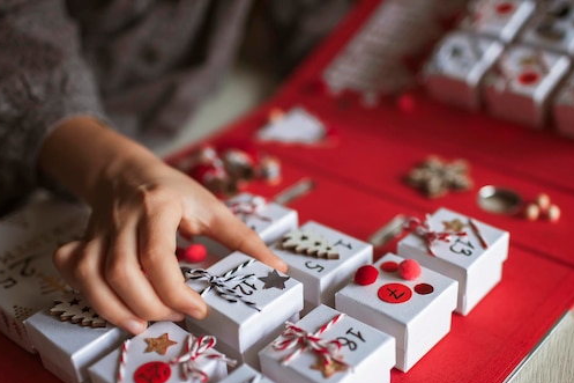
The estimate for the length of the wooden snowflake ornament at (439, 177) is 4 cm.
